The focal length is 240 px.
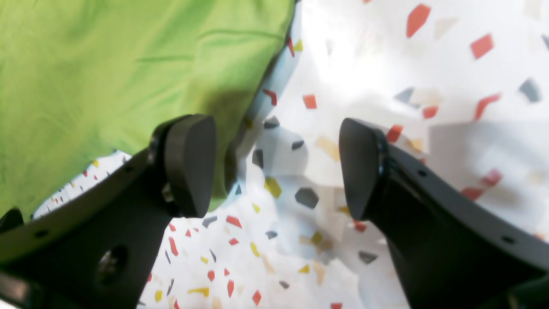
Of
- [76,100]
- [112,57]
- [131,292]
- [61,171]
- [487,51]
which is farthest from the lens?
[61,171]

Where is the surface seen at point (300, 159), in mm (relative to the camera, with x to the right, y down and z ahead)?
(15, 3, 140)

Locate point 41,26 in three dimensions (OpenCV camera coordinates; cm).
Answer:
(-21.8, -12.0, 21.5)

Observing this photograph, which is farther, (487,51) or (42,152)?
(42,152)

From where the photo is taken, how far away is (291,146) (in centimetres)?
14.0

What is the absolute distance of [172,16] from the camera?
14.3cm

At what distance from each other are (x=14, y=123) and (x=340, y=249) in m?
0.409

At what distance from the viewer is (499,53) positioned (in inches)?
3.53

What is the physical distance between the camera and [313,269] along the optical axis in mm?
153

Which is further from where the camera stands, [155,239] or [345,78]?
[345,78]

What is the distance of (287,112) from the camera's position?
5.33 inches

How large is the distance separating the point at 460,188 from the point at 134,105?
0.206 meters

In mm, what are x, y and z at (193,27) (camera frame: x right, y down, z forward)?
(-50, -78, 143)

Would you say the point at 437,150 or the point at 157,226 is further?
the point at 437,150

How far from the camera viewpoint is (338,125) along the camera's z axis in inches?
4.91

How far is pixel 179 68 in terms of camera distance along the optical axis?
0.155 m

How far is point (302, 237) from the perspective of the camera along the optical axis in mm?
153

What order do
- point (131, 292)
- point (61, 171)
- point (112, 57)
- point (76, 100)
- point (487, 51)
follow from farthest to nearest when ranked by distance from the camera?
point (61, 171)
point (76, 100)
point (112, 57)
point (487, 51)
point (131, 292)

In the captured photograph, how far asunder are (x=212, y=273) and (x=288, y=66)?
0.585 ft

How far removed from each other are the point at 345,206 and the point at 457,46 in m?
0.090

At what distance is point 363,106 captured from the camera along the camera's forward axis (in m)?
0.117

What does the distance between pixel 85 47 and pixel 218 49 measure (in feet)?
0.492

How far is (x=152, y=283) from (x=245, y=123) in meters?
0.219
